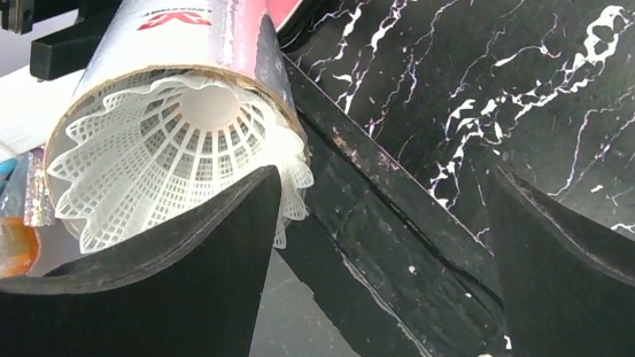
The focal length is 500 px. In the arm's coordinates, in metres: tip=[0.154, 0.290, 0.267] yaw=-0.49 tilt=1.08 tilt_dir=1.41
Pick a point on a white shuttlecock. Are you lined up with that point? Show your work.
White shuttlecock: at (172, 133)
Going straight down, the gripper lands at: (560, 178)
Error right in the picture ≈ -0.057 m
Error up in the picture ≈ 0.014 m
Picture right, in the arm's axes = (cos(yaw), sin(yaw)) = (cos(-0.49), sin(-0.49)) = (0.882, -0.471)
Picture up, in the arm's axes = (-sin(yaw), cos(yaw)) = (0.471, 0.882)
Move = error right · picture right + error up · picture up = -0.057 · (0.882, -0.471) + 0.014 · (0.471, 0.882) = (-0.044, 0.039) m
New position = tip + move = (0.154, 0.290) + (-0.044, 0.039) = (0.110, 0.329) m
Distance to move = √((-0.044)² + 0.039²) = 0.059 m
Lined up (within 0.02 m)? 0.059 ≥ 0.02, so no
